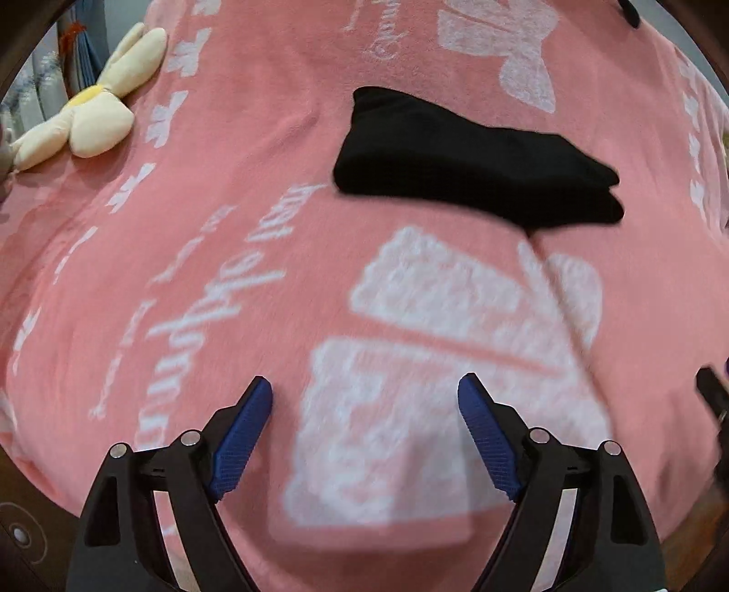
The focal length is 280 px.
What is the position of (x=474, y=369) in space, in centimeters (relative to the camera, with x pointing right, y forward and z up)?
(5.4, 13.1, -3.1)

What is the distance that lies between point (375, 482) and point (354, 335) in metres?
0.071

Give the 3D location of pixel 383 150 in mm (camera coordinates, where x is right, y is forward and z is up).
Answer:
(14, 198, 122)

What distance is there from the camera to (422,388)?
123 millimetres

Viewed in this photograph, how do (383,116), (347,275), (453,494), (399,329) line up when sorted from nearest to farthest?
1. (453,494)
2. (399,329)
3. (347,275)
4. (383,116)

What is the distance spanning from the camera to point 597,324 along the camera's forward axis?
0.156 metres

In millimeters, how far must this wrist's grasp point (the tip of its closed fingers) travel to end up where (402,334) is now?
29

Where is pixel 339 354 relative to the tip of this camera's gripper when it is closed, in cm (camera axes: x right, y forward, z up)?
(-1.2, 0.1, 1.2)

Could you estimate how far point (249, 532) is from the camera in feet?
0.272

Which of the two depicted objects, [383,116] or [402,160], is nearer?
[402,160]

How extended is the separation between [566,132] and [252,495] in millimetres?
561

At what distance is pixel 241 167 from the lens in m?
0.280

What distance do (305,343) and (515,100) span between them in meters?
0.464

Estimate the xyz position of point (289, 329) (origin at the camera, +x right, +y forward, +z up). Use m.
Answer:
(-0.039, 0.139, -0.012)

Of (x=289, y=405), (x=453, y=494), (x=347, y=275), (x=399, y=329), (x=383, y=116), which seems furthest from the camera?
(x=383, y=116)

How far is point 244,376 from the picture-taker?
12.1cm

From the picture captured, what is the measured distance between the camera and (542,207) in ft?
0.687

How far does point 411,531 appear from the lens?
82 millimetres

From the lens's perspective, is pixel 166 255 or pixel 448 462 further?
pixel 166 255

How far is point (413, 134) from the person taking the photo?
219mm

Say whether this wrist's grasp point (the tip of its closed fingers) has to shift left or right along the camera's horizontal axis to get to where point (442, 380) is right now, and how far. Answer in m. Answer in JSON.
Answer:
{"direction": "right", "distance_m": 0.036}

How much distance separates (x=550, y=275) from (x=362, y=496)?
21.6 cm

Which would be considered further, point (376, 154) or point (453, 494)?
point (376, 154)

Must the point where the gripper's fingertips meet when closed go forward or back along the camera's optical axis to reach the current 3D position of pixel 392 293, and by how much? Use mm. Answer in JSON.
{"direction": "forward", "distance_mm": 28}

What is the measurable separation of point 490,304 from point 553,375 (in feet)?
0.193

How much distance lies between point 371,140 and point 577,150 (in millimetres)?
259

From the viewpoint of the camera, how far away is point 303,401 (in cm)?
11.7
